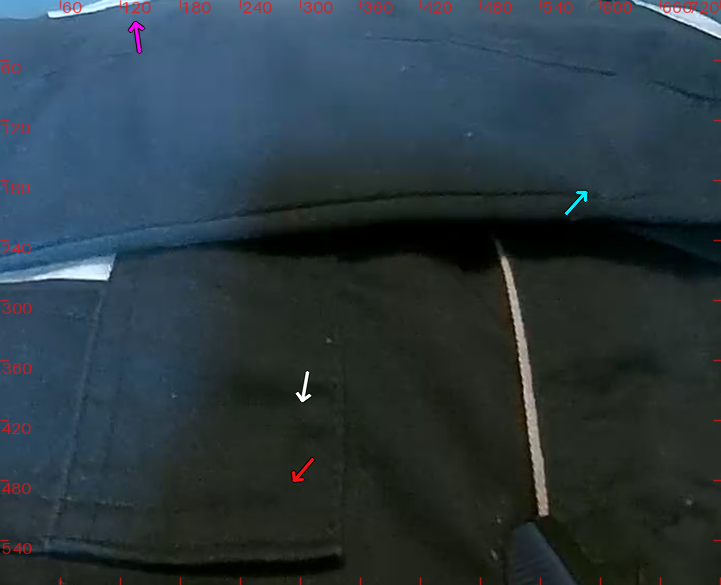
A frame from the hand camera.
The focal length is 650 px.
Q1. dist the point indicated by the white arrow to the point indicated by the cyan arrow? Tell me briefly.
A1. Around 0.085 metres.

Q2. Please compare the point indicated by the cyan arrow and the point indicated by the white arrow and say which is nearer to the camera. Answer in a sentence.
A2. The point indicated by the white arrow is nearer the lens.

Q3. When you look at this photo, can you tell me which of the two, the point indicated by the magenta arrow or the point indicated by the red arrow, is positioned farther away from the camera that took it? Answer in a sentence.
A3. The point indicated by the magenta arrow, it's more distant.

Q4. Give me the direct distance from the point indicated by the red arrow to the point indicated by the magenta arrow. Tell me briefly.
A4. Around 0.203 metres, point to point.

